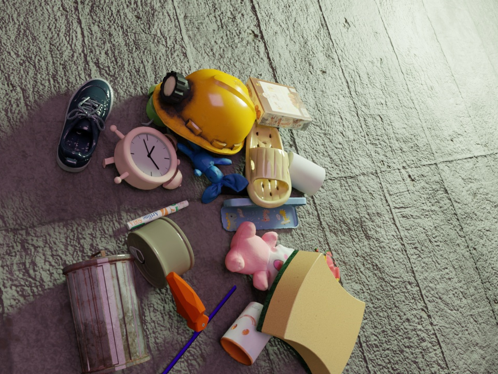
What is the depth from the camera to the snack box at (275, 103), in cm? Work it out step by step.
Edges: (248, 78), (306, 128)
Physical span parallel to the image plane: about 19.8 cm
Span in pixels = sqrt((306 - 248)^2 + (128 - 78)^2) = 77 px
Focal length: about 480 px
Depth = focal length * physical span / span in pixels = 480 * 19.8 / 77 = 123.4 cm
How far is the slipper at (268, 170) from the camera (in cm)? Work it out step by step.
Edges: (255, 122), (264, 207)
Physical span parallel to the image plane: about 20.3 cm
Span in pixels = sqrt((264 - 255)^2 + (207 - 122)^2) = 85 px
Depth = focal length * physical span / span in pixels = 480 * 20.3 / 85 = 114.6 cm
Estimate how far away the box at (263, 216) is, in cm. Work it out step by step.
Edges: (220, 209), (304, 205)
Physical span parallel to the image plane: about 20.0 cm
Span in pixels = sqrt((304 - 220)^2 + (209 - 205)^2) = 84 px
Depth = focal length * physical span / span in pixels = 480 * 20.0 / 84 = 114.3 cm
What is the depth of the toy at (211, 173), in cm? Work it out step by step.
Edges: (179, 141), (207, 203)
Physical span parallel to the image plane: about 15.4 cm
Span in pixels = sqrt((207 - 179)^2 + (203 - 141)^2) = 68 px
Depth = focal length * physical span / span in pixels = 480 * 15.4 / 68 = 108.7 cm
